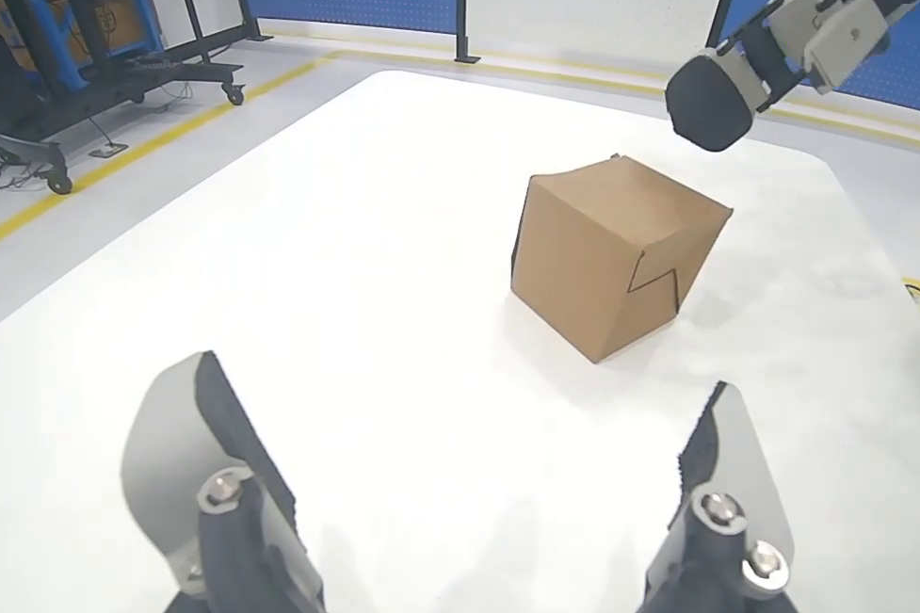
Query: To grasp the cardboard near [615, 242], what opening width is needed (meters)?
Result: 0.112 m
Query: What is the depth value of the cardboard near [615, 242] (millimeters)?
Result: 220 mm
